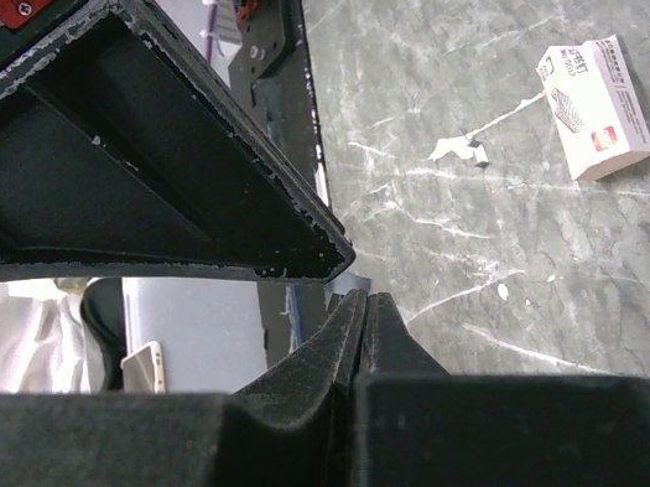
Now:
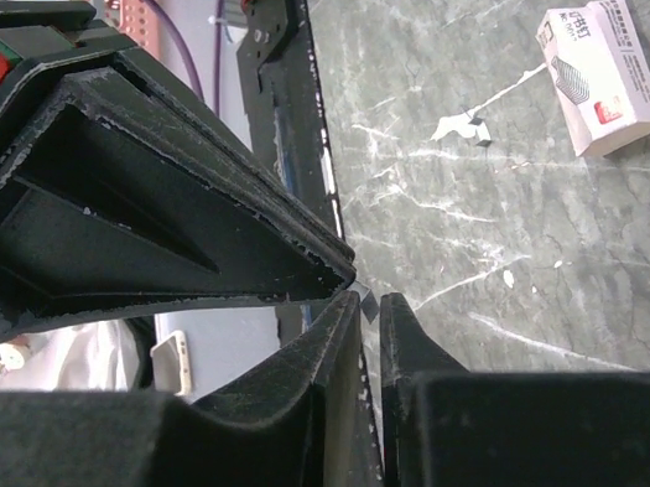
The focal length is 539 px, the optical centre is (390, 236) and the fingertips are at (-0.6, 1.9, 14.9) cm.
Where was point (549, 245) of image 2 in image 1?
[542, 261]
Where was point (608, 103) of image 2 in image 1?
[603, 133]
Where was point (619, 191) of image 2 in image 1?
[610, 212]
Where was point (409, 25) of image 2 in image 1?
[409, 50]
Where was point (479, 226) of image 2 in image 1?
[475, 241]
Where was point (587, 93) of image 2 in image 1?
[584, 123]
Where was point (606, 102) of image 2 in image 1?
[601, 132]
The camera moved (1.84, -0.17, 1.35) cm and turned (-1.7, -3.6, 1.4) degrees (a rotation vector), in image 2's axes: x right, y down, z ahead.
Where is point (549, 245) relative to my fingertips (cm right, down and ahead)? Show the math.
Same point in image 1: (542, 261)
Lens distortion: small
With the camera's turn undone = (542, 261) rotated by (1.7, 3.6, -1.4) degrees = (580, 241)
Parallax in x = 580 - 549 = 31 px
Pixels from centre = 580 - 390 = 190 px
Depth = (focal length * move right - pixels from centre * move ahead) / parallax = (539 * 1.84 - 190 * 1.35) / 31 = (991.76 - 256.5) / 31 = 735.26 / 31 = 23.7 cm
Right of the camera = (x - centre x) * depth / focal length = (549 - 390) * 23.7 / 539 = 7.0 cm
Down from the camera = (y - centre y) * depth / focal length = (245 - 236) * 23.7 / 539 = 0.4 cm
Offset = (right, down, depth) - fingertips = (7.0, 0.4, 23.7) - (-0.6, 1.9, 14.9) = (7.6, -1.5, 8.8) cm
If I closed now, would that point be between the fingertips? no
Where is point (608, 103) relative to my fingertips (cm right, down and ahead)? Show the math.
Same point in image 1: (603, 133)
Lens distortion: small
With the camera's turn undone = (603, 133) rotated by (1.7, 3.6, -1.4) degrees = (642, 107)
Parallax in x = 642 - 608 = 34 px
Pixels from centre = 642 - 390 = 252 px
Depth = (focal length * move right - pixels from centre * move ahead) / parallax = (539 * 1.84 - 252 * 1.35) / 34 = (991.76 - 340.2) / 34 = 651.56 / 34 = 19.2 cm
Right of the camera = (x - centre x) * depth / focal length = (608 - 390) * 19.2 / 539 = 7.8 cm
Down from the camera = (y - centre y) * depth / focal length = (103 - 236) * 19.2 / 539 = -4.7 cm
Offset = (right, down, depth) - fingertips = (7.8, -4.7, 19.2) - (-0.6, 1.9, 14.9) = (8.4, -6.6, 4.3) cm
If I closed now, would that point be between the fingertips? no
